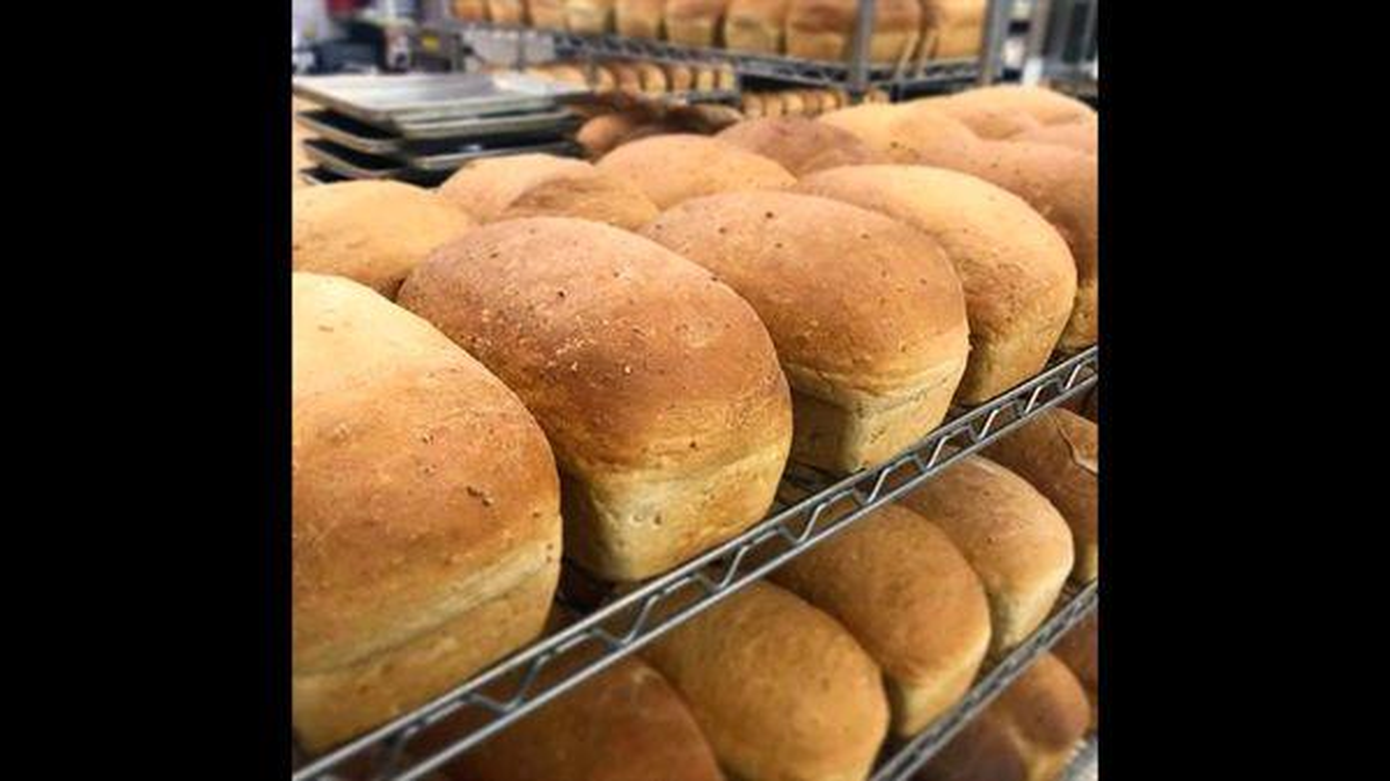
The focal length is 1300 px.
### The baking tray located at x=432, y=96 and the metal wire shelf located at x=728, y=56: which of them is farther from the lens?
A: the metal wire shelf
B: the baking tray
A

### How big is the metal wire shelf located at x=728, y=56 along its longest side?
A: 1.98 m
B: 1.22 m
B

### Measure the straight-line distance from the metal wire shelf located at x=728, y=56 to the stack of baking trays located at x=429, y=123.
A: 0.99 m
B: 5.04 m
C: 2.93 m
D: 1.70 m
A

